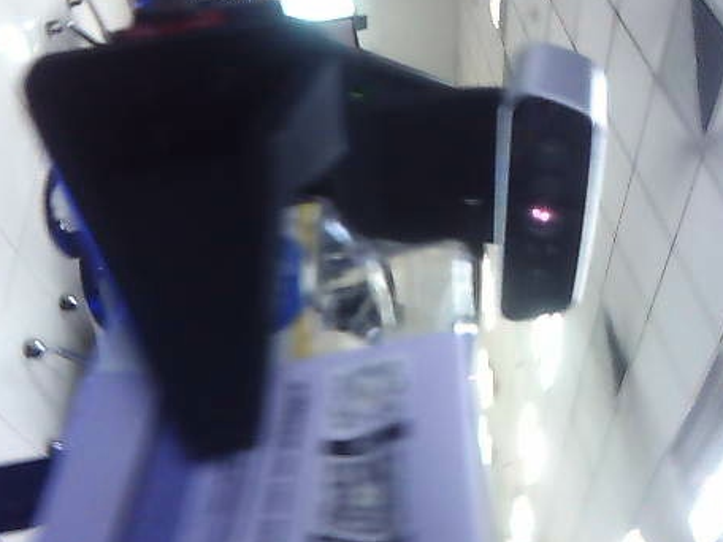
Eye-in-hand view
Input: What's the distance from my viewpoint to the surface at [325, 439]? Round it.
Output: It's about 11 centimeters away.
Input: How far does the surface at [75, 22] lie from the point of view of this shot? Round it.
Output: Roughly 225 centimeters from the viewpoint.
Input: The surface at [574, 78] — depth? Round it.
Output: Around 18 centimeters.
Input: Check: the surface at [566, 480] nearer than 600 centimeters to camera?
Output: yes
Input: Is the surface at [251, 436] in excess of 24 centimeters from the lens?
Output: no
